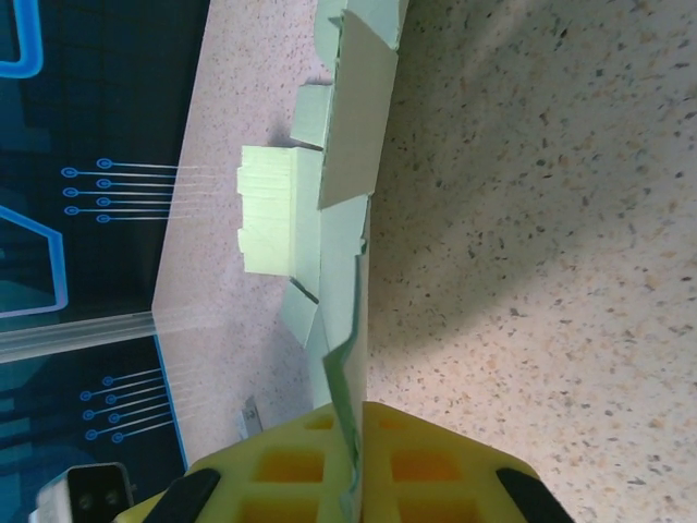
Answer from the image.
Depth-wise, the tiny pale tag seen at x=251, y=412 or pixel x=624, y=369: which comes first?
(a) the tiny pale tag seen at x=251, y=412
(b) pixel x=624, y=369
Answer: (b)
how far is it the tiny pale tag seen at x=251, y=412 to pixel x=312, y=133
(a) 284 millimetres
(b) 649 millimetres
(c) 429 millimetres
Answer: (a)
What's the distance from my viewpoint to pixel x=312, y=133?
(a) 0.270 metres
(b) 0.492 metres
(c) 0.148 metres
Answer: (a)
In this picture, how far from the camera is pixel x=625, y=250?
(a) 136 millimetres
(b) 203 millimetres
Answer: (a)
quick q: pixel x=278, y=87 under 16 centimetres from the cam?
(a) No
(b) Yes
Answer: (a)
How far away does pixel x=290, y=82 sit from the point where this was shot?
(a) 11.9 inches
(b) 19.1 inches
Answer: (a)
